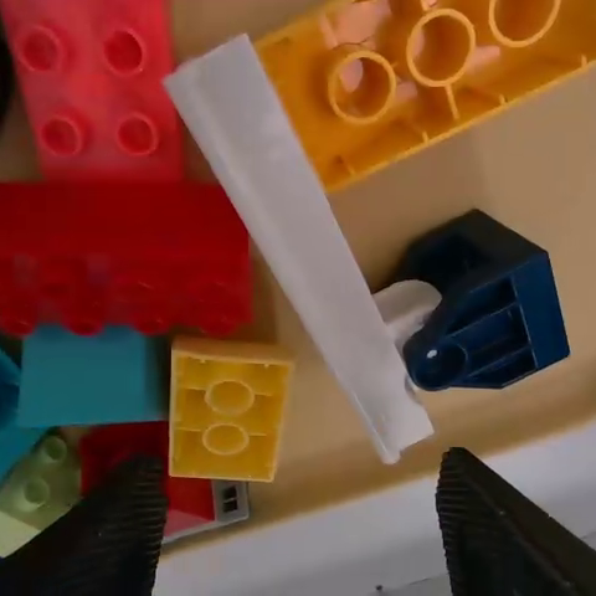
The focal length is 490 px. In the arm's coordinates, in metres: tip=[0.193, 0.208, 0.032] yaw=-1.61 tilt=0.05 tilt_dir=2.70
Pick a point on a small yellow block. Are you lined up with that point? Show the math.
Small yellow block: pixel (229, 410)
Spot straight below the gripper: (305, 368)
Gap right in the picture ≈ -0.020 m
Gap up in the picture ≈ -0.012 m
Picture right, in the arm's axes = (cos(yaw), sin(yaw)) = (cos(-1.61), sin(-1.61)) = (-0.039, -0.999)
Picture up, in the arm's axes = (-sin(yaw), cos(yaw)) = (0.999, -0.039)
Move = gap right × picture right + gap up × picture up = -0.020 × (-0.039, -0.999) + (-0.012) × (0.999, -0.039) = (-0.011, 0.020) m
Goal = tip + move = (0.193, 0.208) + (-0.011, 0.020) = (0.182, 0.228) m
Distance to move = √((-0.011)² + 0.020²) = 0.023 m
Lined up (within 0.02 m)? 0.023 ≥ 0.02, so no
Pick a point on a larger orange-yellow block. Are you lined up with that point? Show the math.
Larger orange-yellow block: pixel (428, 80)
Spot straight below the gripper: (305, 368)
Gap right in the picture ≈ 0.025 m
Gap up in the picture ≈ 0.068 m
Picture right, in the arm's axes = (cos(yaw), sin(yaw)) = (cos(-1.61), sin(-1.61)) = (-0.039, -0.999)
Picture up, in the arm's axes = (-sin(yaw), cos(yaw)) = (0.999, -0.039)
Move = gap right × picture right + gap up × picture up = 0.025 × (-0.039, -0.999) + 0.068 × (0.999, -0.039) = (0.067, -0.028) m
Goal = tip + move = (0.193, 0.208) + (0.067, -0.028) = (0.260, 0.180) m
Distance to move = √(0.067² + (-0.028)²) = 0.073 m
Lined up (within 0.02 m)? 0.073 ≥ 0.02, so no
